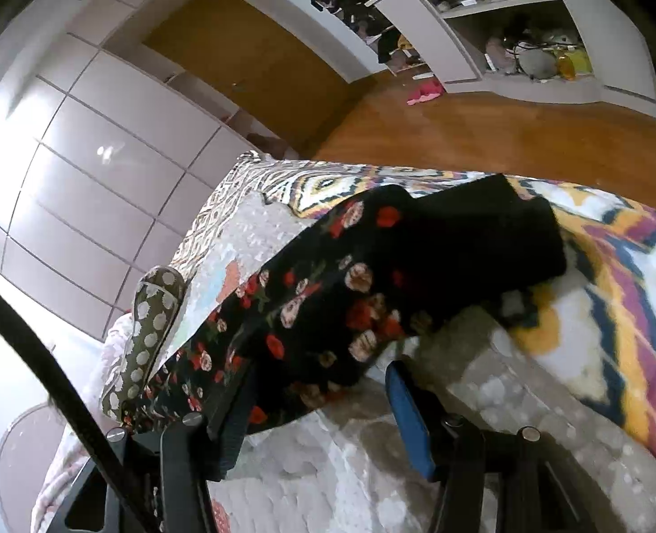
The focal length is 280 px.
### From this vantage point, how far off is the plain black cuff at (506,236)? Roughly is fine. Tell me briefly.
Looks like 10 cm.

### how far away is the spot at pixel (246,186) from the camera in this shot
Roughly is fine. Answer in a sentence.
I'd say 72 cm.

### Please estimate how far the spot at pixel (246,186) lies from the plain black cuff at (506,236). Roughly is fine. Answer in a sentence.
I'd say 72 cm.

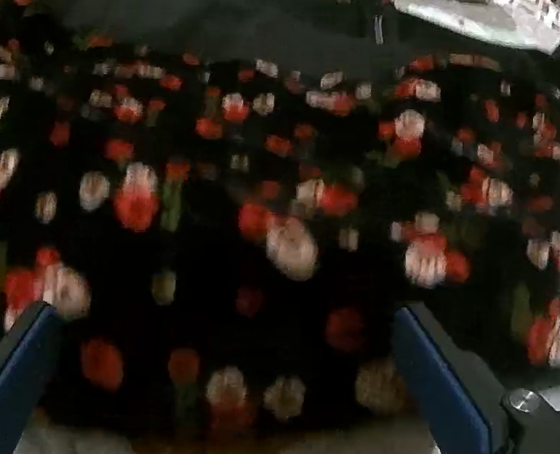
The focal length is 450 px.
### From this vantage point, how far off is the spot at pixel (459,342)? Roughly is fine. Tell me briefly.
Looks like 12 cm.

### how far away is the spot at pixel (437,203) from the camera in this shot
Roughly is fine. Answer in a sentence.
I'd say 17 cm.

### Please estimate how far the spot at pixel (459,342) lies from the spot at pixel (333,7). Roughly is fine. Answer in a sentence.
I'd say 28 cm.

